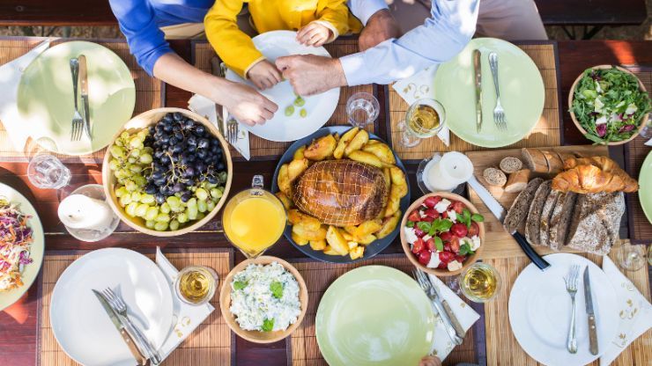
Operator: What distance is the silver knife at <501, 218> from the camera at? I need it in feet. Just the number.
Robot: 4.4
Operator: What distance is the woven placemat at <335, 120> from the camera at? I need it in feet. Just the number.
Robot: 4.5
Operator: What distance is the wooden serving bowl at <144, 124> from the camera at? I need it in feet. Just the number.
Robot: 4.1
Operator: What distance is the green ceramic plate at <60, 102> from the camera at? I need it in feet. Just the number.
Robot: 4.3
